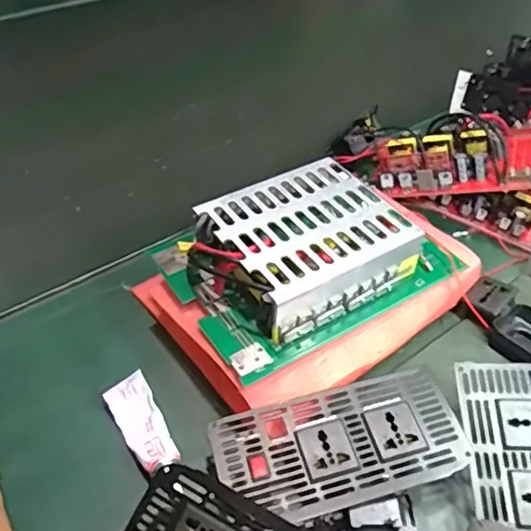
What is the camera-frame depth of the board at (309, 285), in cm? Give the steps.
Edges: (198, 326), (406, 215)
Actual span across the line of sight ~ 22.2 cm
Apparent span = sqrt((406 - 198)**2 + (326 - 215)**2) = 236 px
Focal length ~ 570 px
Distance = focal length * actual span / apparent span = 570 * 22.2 / 236 = 53.6 cm
